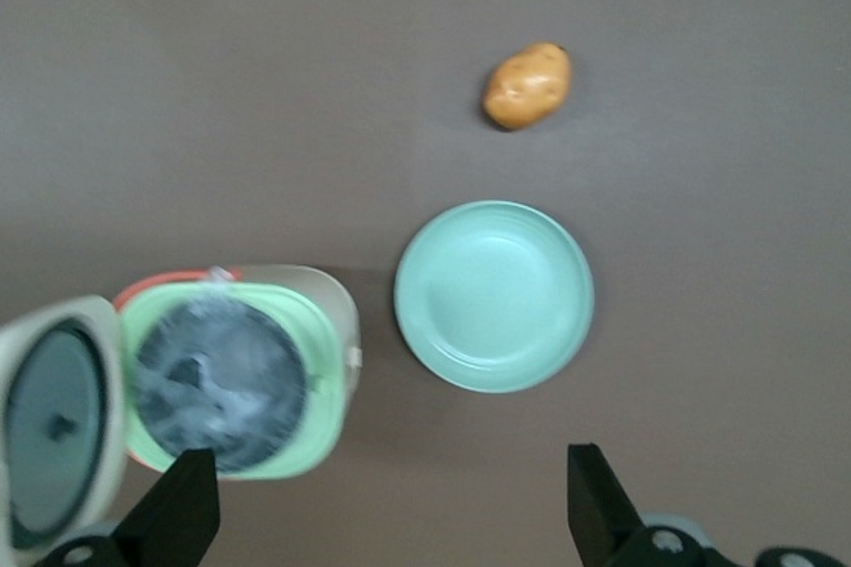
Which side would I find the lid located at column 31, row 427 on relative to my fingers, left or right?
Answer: Left, that's it.
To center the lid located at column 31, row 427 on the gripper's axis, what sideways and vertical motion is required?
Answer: Move the gripper 9.9 inches left and 3.8 inches down.
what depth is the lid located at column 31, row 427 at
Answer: It's about 14.8 inches away.
